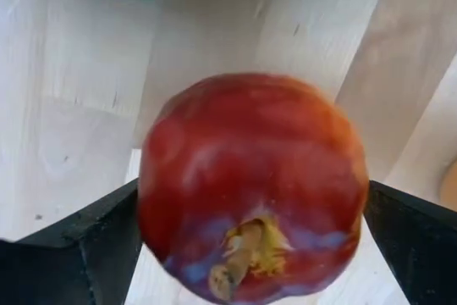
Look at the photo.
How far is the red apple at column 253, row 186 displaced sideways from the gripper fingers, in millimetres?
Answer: Roughly 6 millimeters to the left.
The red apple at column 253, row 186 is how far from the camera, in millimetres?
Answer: Its depth is about 72 millimeters.
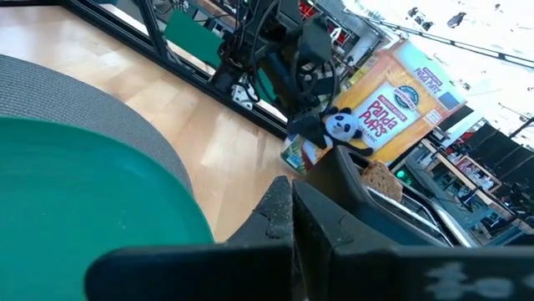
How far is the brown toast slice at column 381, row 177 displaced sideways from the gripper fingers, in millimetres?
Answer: Roughly 123 millimeters to the right.
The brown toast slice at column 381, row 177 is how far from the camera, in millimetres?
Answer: Its depth is about 313 millimeters.
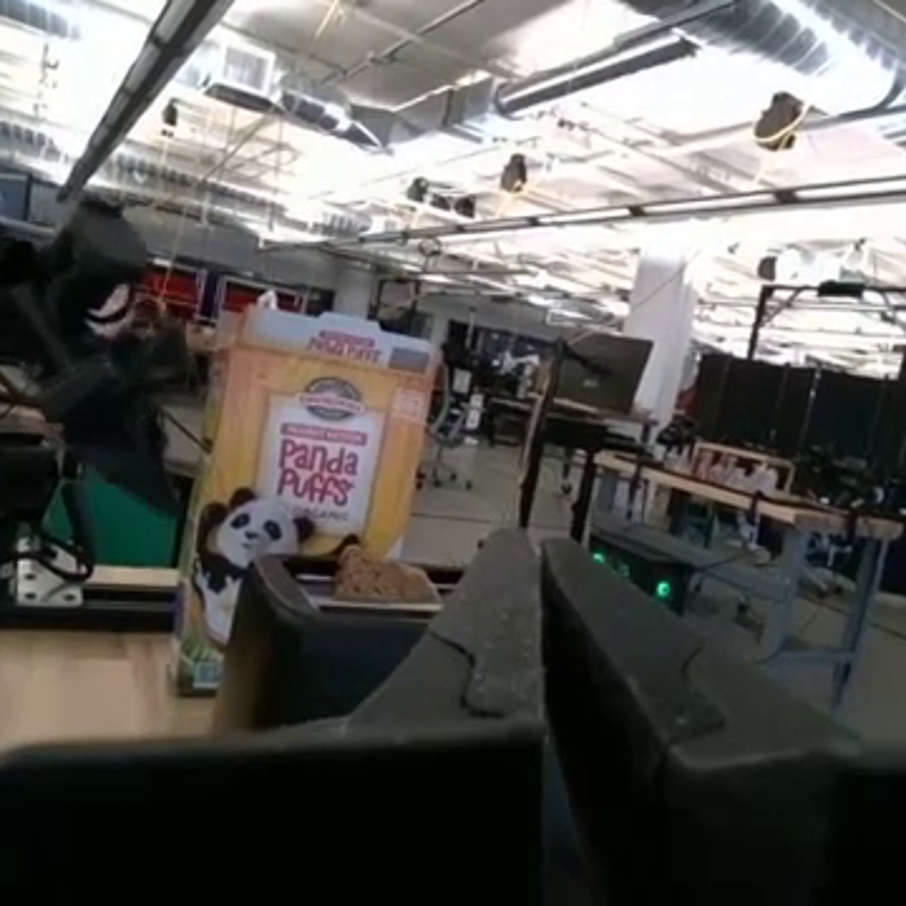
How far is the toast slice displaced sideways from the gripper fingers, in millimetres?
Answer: Roughly 57 millimeters to the left.
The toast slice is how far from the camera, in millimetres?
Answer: Its depth is about 448 millimeters.
